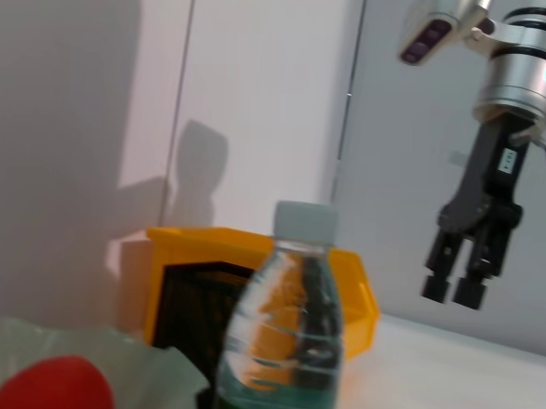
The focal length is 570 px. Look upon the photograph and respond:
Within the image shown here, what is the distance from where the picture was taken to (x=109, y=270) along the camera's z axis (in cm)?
59.7

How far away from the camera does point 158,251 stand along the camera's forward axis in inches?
22.89

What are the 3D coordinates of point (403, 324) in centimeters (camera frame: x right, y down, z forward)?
(19.6, 18.1, 85.6)

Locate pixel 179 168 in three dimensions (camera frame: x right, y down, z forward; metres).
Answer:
(-0.110, -0.042, 0.662)

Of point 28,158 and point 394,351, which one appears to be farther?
point 394,351

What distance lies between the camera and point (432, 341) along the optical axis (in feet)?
2.543

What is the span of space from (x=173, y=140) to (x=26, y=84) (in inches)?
7.35

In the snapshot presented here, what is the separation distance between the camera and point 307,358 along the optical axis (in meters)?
0.253

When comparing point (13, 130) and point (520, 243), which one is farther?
point (520, 243)

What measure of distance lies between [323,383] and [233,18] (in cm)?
55.1

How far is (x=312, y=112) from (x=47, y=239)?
49.2 cm

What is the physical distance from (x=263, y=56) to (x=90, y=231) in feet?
1.140

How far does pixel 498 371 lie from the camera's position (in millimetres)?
676

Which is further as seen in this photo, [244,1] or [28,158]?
[244,1]

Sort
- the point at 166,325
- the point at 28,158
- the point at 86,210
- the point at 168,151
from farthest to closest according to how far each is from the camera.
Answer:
the point at 168,151
the point at 86,210
the point at 28,158
the point at 166,325

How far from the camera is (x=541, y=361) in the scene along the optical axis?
757 millimetres

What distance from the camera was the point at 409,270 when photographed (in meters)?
0.923

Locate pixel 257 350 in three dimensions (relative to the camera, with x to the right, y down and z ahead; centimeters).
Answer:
(-0.7, 6.5, 25.4)

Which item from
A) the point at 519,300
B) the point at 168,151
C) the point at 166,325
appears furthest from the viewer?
the point at 519,300

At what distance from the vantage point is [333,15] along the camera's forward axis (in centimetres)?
90.6

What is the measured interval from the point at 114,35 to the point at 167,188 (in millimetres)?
177

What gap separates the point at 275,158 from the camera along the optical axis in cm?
82.9

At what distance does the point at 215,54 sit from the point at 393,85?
380mm
